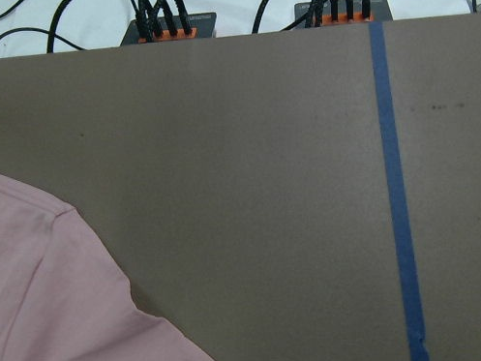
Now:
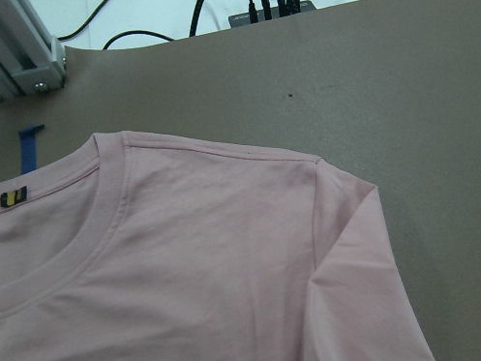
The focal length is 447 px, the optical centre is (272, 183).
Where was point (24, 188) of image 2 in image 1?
out of view
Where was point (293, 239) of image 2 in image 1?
[11, 287]
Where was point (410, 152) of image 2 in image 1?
[159, 220]
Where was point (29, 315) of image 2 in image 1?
out of view
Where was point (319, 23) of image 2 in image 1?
[145, 59]
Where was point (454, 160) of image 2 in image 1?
[196, 238]
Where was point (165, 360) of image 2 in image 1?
out of view
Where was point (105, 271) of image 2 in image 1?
out of view
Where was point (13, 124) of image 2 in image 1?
out of view
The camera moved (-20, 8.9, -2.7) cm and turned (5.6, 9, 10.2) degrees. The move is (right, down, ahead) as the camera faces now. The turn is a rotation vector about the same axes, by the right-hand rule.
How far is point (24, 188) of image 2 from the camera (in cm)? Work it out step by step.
Same point in image 1: out of view, so can't triangulate
Depth by eye ≈ 29.4 cm
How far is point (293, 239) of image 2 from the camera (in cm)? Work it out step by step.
Same point in image 1: (11, 287)
Lens distortion: small
Without the rotation = (11, 287) rotated by (-5.6, -9, -10.2) degrees = (-74, 408)
Parallax in x = -74 - 293 = -367 px
Pixels from centre = -74 - 272 = -346 px
Depth = (focal length × move right - pixels from centre × move ahead) / parallax = (447 × (-20) - (-346) × (-2.7)) / (-367) = (-8940 - 934.2) / (-367) = -9874.2 / (-367) = 26.9 cm
